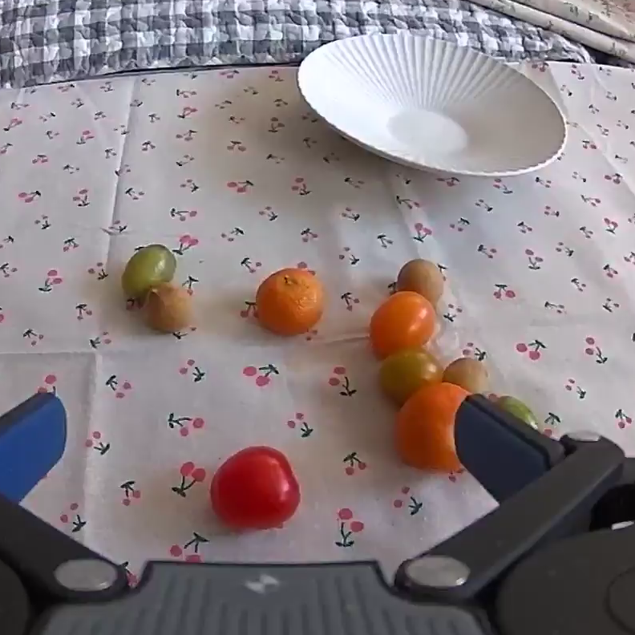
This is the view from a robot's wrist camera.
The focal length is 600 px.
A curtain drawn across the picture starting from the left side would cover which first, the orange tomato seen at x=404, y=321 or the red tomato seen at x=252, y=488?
the red tomato
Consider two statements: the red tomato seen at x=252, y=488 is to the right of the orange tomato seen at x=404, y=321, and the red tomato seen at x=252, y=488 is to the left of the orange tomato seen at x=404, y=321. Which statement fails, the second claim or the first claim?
the first claim
